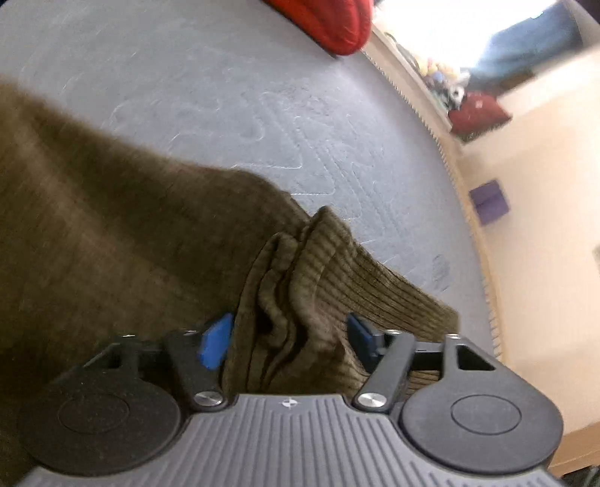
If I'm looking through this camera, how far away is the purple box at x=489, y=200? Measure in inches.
50.0 in or so.

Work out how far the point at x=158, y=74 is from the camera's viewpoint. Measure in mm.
239 mm or so.

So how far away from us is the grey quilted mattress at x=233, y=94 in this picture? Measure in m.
Around 0.316 m.

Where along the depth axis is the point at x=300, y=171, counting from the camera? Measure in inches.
Somewhere near 14.0 in.

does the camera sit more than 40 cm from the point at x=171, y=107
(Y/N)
N

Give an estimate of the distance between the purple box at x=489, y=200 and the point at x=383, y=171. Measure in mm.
I'd say 1132 mm.

